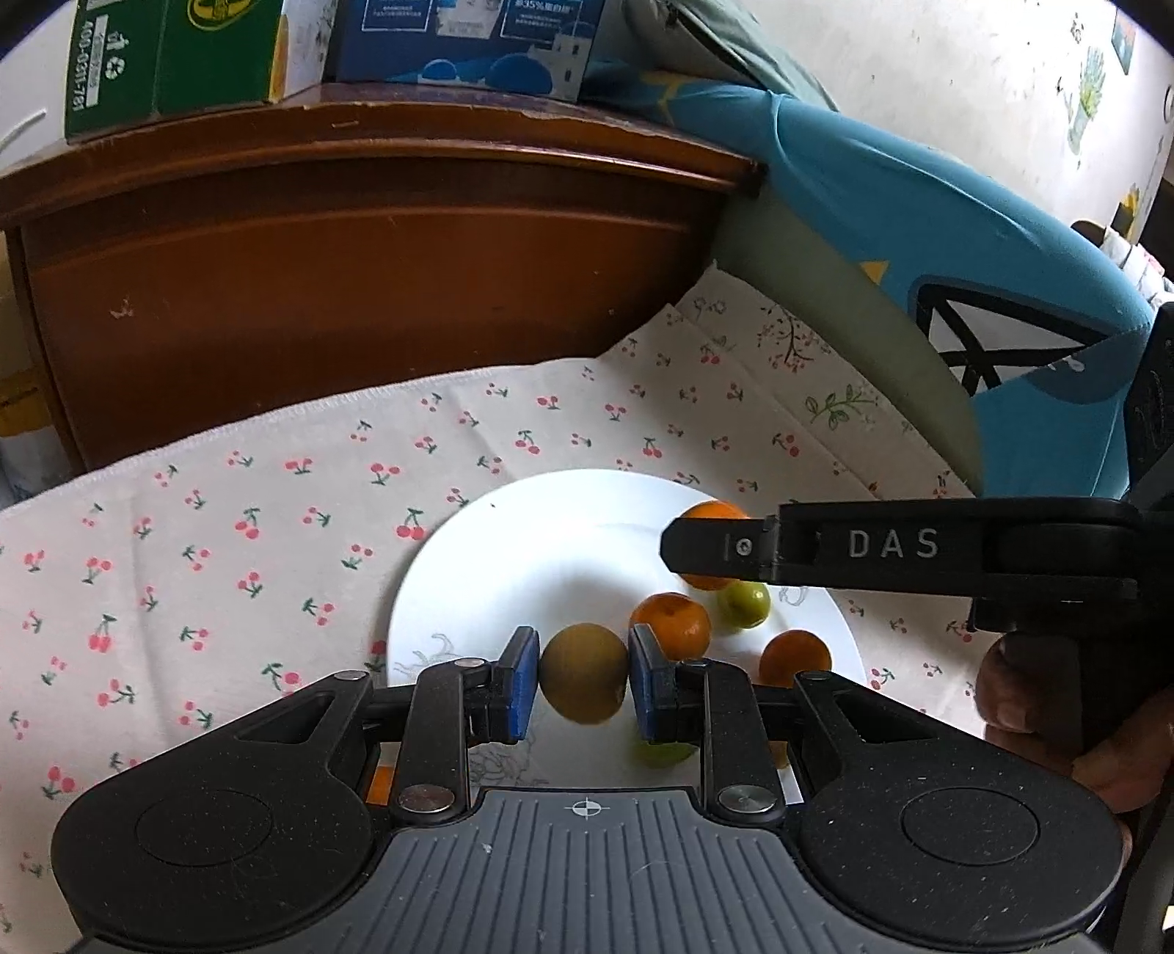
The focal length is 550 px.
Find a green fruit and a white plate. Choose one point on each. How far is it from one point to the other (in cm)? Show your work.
Green fruit: at (743, 601), depth ≈ 22.8 cm
White plate: at (552, 551), depth ≈ 24.4 cm
Offset across the image ≈ 8.6 cm
Depth offset = 24.4 - 22.8 = 1.6 cm
Straight-line distance = sqrt(offset across the image^2 + depth offset^2) = sqrt(8.6^2 + 1.6^2) = 8.7 cm
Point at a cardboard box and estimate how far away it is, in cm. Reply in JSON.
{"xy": [532, 48], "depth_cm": 35.0}
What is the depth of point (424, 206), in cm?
25.3
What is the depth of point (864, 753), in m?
0.062
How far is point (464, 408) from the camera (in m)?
0.299
